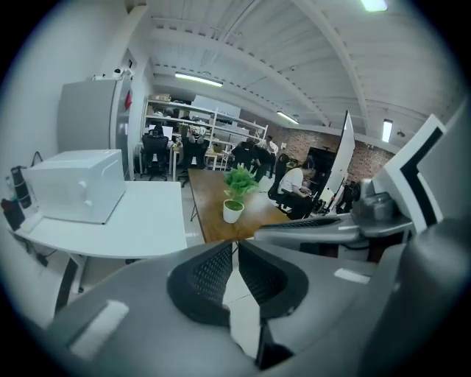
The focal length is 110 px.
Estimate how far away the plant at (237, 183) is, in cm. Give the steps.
True size ≈ 12.6 cm
Endpoints: (228, 173), (246, 192)
Size in pixels = √((246 − 228)² + (192 − 173)²) = 26 px
Depth = focal length × true size / size in pixels = 110 × 12.6 / 26 = 53.3 cm
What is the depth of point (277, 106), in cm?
375.1
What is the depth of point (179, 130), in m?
2.803
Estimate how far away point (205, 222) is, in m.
0.543
